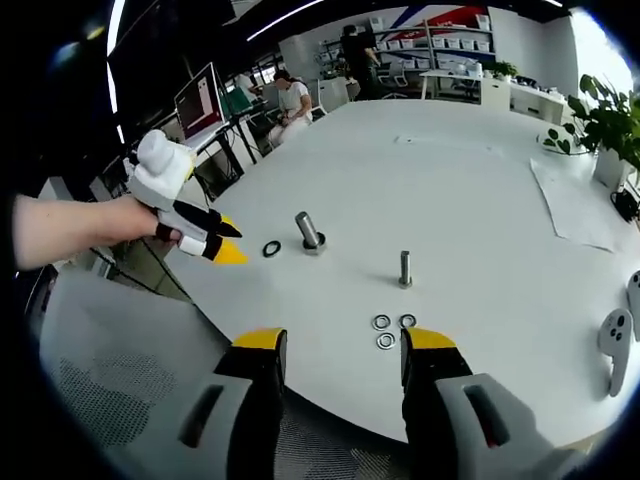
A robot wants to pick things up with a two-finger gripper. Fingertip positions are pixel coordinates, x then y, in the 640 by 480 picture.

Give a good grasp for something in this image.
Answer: [[298, 238], [319, 226]]

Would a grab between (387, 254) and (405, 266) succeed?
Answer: No

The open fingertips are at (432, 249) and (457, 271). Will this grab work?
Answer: No

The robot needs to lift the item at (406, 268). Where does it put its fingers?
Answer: [[396, 263], [414, 277]]

